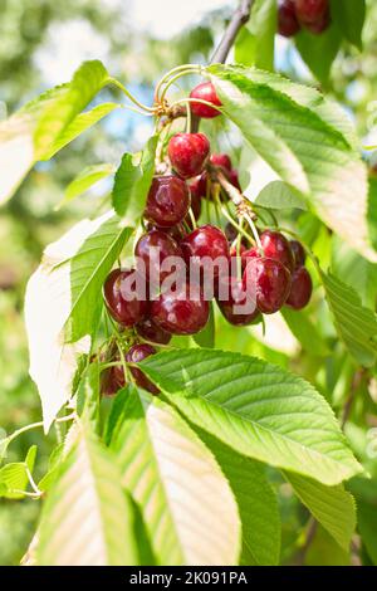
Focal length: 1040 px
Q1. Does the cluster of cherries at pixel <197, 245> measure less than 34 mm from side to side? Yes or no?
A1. No.

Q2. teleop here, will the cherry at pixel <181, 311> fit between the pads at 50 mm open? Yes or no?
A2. Yes.

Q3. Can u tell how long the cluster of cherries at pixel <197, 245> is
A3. End to end, the cluster of cherries at pixel <197, 245> spans about 131 mm.

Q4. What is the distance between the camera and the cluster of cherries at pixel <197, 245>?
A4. The camera depth at the cluster of cherries at pixel <197, 245> is 435 mm.

